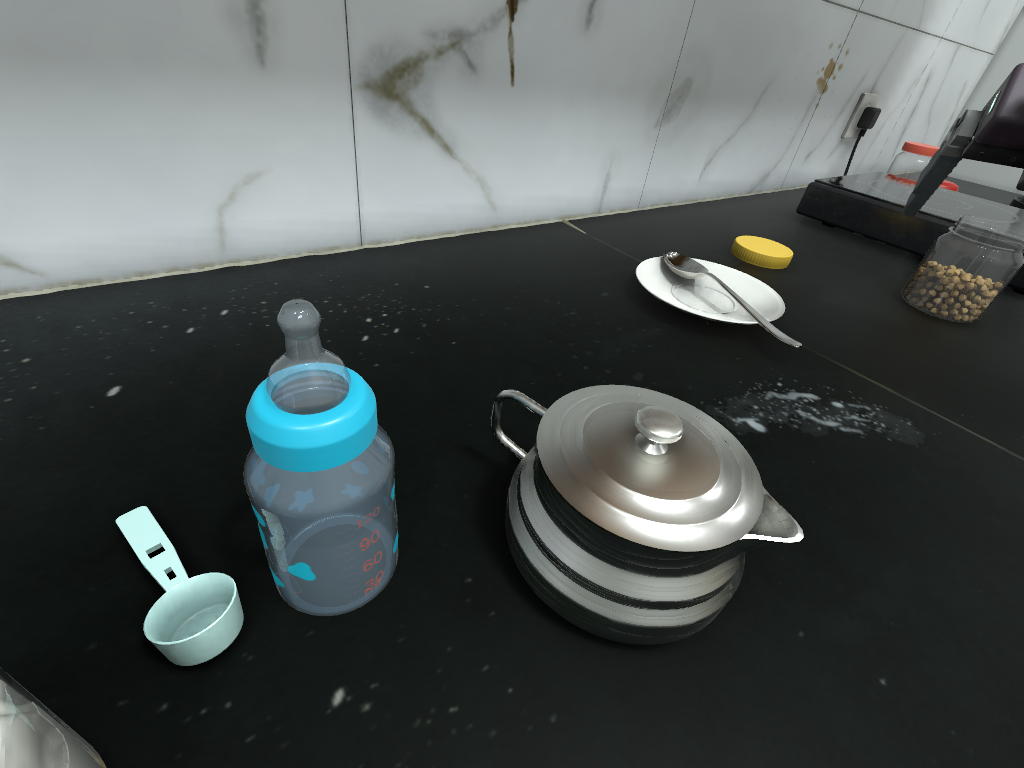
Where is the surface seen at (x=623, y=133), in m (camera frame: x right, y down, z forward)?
(0.150, -0.338, 0.651)

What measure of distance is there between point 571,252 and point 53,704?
0.543 metres

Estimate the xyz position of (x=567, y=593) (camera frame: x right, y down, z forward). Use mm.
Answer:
(23, 88, 203)

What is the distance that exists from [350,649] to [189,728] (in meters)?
0.057

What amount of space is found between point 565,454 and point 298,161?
38.7 cm

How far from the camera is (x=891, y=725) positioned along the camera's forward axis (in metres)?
0.200

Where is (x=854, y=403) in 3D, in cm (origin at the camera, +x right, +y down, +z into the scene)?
(27.7, 1.6, 39.1)

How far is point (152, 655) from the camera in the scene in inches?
7.37

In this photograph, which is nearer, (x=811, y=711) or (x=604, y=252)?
(x=811, y=711)

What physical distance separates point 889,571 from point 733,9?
72.4 cm

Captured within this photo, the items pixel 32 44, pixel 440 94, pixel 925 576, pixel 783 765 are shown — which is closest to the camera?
pixel 783 765

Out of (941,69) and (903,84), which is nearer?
(903,84)

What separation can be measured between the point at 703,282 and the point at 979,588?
0.355m

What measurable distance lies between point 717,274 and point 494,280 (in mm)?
254

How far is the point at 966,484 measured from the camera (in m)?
0.327

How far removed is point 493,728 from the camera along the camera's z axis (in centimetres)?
18.2

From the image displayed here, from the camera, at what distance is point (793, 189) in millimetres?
1024

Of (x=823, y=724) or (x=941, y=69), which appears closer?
(x=823, y=724)

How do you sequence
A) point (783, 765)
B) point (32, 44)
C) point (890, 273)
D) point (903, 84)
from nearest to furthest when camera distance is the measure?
point (783, 765), point (32, 44), point (890, 273), point (903, 84)

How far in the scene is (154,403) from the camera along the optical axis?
0.968ft

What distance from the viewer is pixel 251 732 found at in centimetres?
17.2

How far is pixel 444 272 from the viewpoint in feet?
1.615

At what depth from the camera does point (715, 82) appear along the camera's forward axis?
705mm
